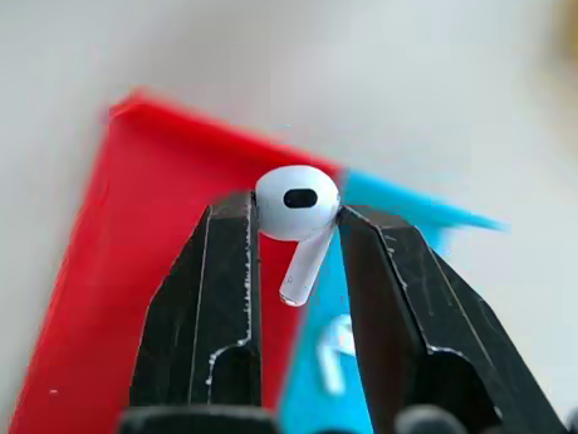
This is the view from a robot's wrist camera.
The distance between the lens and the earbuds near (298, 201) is 10.3 centimeters.
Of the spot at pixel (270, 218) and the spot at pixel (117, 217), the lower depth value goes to the spot at pixel (270, 218).
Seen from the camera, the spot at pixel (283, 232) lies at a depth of 10.7 centimeters.
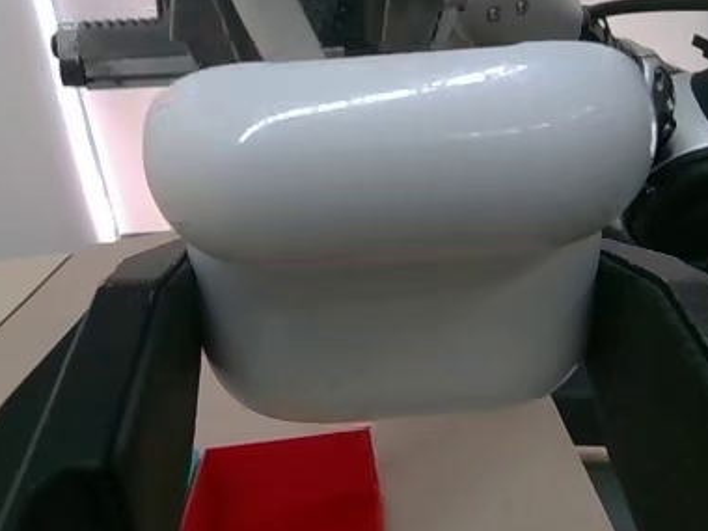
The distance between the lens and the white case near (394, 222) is 7.4 centimeters.
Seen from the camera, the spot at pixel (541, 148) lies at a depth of 7.2 centimeters.
